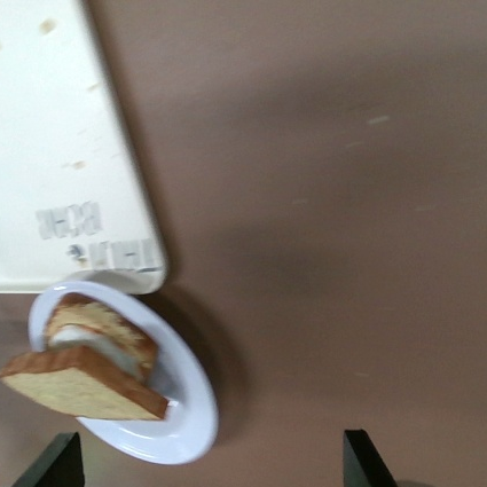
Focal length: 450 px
Before approaching the plate at [175, 440], how far must I move horizontally and vertically to be lined up in metres? A rough figure will do.
Left: 0.06 m, down: 0.14 m.
How far ahead of your fingertips is the slice at [73, 381], counting only the way the gripper faces in metres? A rough figure will do.
0.22 m.
Could you work out how far sideways the hand needs to shift to line up with the slice at [73, 381] in metres? A rough figure will do.
Left: 0.14 m.
